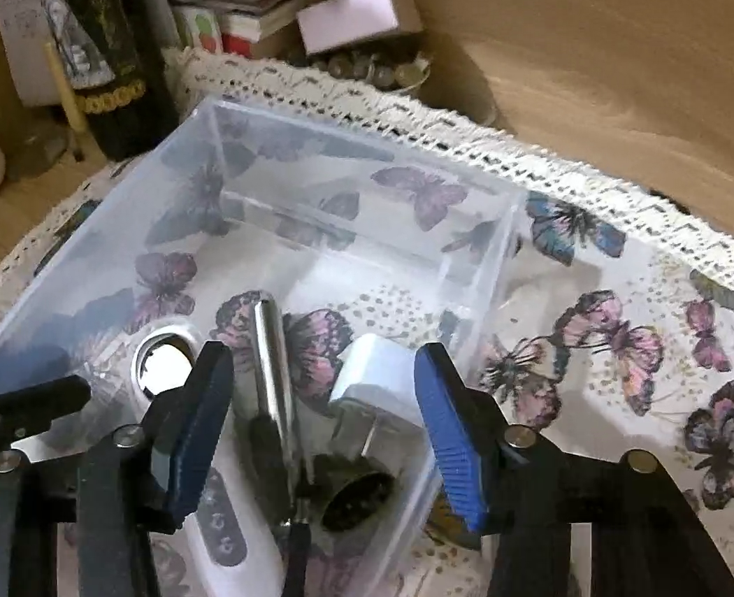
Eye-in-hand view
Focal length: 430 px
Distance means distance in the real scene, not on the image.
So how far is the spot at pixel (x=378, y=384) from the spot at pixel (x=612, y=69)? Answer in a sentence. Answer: That's roughly 283 millimetres.
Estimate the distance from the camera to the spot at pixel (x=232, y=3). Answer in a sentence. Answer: I'd estimate 222 millimetres.
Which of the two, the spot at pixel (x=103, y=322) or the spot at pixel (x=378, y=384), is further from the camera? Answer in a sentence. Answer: The spot at pixel (x=103, y=322) is further.
